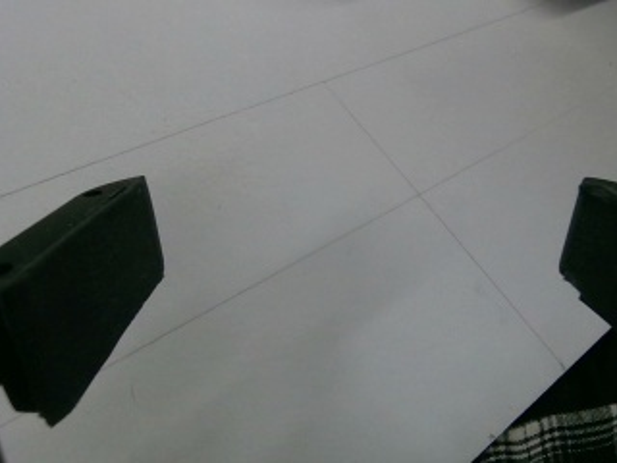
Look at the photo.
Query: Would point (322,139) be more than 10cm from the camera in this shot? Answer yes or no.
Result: Yes.
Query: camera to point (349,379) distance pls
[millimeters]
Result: 169mm.
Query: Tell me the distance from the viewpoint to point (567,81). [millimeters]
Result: 282mm.
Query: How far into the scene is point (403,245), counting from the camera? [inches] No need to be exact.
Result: 8in.
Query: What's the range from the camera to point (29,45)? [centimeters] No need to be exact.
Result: 23cm.
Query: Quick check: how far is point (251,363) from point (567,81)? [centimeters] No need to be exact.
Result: 28cm.
